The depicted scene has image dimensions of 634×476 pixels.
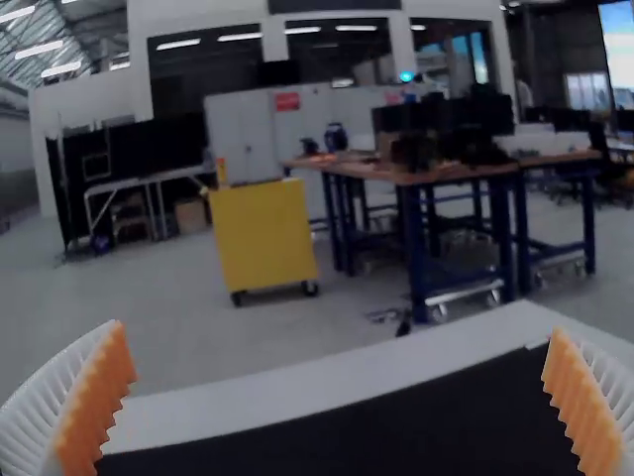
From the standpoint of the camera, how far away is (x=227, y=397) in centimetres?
100.7

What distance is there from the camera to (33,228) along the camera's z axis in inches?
300.81

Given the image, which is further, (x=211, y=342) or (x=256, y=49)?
(x=256, y=49)

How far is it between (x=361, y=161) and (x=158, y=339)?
207.5cm

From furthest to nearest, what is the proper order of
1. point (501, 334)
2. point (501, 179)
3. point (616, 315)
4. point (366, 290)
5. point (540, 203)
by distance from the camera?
point (540, 203)
point (366, 290)
point (501, 179)
point (616, 315)
point (501, 334)

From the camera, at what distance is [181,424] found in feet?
2.97

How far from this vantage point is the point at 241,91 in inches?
273.64

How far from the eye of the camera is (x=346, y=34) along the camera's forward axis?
283.61 inches

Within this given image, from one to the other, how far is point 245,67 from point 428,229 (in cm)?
384.2

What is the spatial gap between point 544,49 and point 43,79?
7969 mm

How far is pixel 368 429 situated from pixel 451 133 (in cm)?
301.5

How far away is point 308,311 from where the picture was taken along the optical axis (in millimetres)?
3886

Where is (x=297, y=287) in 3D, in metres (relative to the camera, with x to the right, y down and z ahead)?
(-0.353, 0.313, 4.392)

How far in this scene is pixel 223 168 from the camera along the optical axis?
162.59 inches

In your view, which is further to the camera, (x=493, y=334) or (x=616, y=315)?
(x=616, y=315)

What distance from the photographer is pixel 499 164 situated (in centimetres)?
338.6

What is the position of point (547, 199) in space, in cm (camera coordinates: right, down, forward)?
(273.9, -64.1, 682.1)

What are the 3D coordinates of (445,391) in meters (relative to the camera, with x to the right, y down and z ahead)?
(0.186, 0.257, 0.940)

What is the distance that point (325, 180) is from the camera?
4.70 meters

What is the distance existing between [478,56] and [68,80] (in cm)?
612.6

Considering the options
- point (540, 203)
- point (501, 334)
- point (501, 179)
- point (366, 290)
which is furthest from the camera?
point (540, 203)

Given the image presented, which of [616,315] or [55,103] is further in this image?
[55,103]

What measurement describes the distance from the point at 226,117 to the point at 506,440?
22.184 feet
